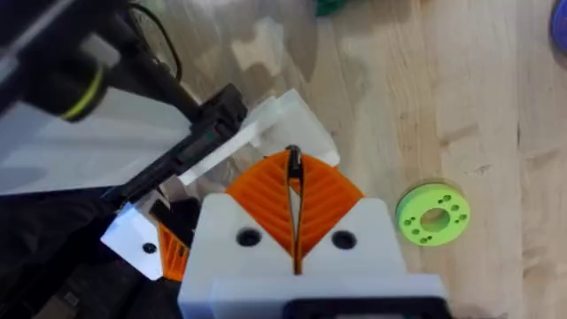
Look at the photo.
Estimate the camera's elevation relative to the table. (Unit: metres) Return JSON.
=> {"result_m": 0.374}
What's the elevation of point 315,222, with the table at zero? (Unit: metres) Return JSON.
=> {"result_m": 0.293}
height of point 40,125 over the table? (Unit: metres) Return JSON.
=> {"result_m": 0.271}
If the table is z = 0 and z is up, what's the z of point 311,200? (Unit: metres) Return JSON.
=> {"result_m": 0.283}
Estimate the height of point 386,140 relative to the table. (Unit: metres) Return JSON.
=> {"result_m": 0.000}
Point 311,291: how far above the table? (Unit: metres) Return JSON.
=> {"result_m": 0.319}
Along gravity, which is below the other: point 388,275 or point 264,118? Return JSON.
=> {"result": "point 264,118"}
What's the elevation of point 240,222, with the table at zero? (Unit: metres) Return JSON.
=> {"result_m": 0.295}
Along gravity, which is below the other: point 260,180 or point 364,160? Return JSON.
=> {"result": "point 364,160"}
